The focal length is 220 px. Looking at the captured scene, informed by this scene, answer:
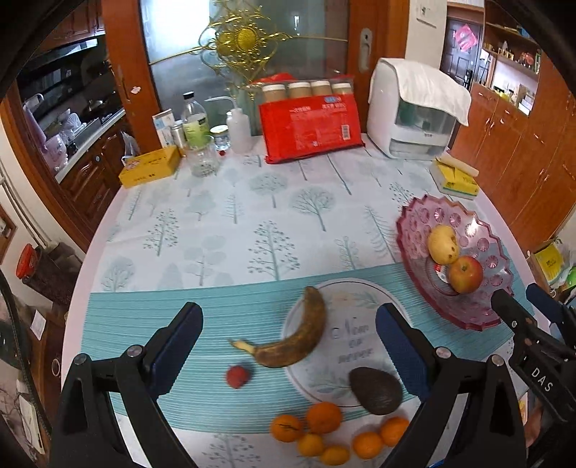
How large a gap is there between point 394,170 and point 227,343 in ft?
1.823

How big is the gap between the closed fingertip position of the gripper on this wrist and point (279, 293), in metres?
0.205

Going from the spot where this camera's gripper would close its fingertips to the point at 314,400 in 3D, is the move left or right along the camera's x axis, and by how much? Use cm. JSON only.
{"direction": "right", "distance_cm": 3.7}

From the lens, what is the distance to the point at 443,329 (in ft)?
0.906

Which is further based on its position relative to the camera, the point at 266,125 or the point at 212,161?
the point at 212,161

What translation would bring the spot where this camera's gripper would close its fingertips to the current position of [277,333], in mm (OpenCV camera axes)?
(-13, 90, 164)

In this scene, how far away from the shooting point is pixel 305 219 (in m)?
0.420

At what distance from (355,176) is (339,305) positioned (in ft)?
1.082

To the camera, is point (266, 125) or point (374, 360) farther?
point (266, 125)

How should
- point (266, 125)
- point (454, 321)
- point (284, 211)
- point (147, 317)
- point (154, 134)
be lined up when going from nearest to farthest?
1. point (454, 321)
2. point (147, 317)
3. point (284, 211)
4. point (266, 125)
5. point (154, 134)

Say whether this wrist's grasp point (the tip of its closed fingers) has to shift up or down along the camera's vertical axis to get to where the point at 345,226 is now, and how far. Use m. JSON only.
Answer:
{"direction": "up", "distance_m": 0.068}

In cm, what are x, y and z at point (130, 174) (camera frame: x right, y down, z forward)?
(-44.6, -20.0, 49.7)

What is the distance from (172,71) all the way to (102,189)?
1153mm

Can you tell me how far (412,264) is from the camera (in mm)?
313

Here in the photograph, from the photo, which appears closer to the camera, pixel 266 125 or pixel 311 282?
pixel 311 282

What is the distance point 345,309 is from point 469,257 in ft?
0.785

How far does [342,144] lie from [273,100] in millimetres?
219

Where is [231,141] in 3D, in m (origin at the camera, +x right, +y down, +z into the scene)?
(-0.153, -0.285, 0.555)

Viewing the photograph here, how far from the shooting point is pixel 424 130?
1.519 ft

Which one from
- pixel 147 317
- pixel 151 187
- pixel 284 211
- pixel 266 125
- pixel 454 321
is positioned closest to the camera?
pixel 454 321

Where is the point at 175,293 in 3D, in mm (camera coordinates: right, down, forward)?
(-186, 82, 330)

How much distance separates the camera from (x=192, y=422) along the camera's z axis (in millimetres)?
209

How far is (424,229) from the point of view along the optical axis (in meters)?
0.366

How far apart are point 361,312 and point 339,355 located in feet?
0.242

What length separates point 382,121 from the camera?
49.5cm

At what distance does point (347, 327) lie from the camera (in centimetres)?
29.5

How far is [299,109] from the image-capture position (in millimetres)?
456
